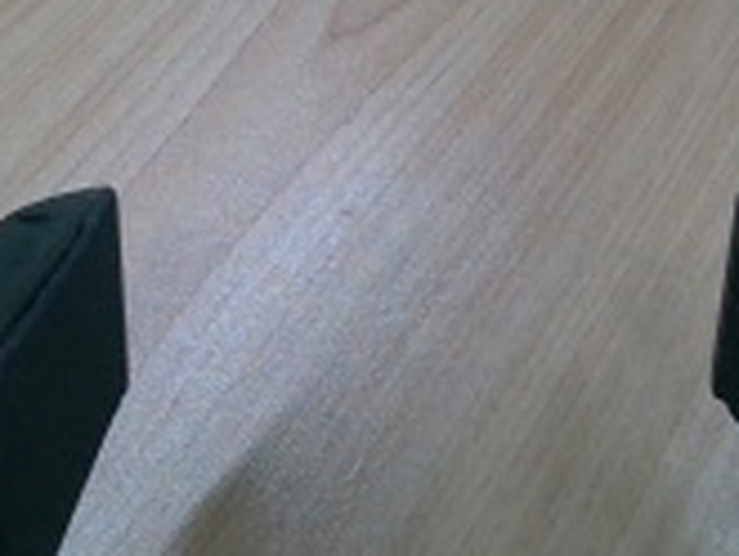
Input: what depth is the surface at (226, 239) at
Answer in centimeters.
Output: 14 centimeters.
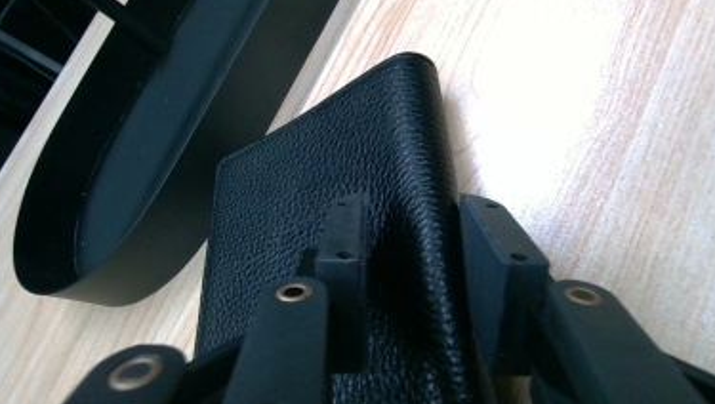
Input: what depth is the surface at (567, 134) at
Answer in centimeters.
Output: 11 centimeters.
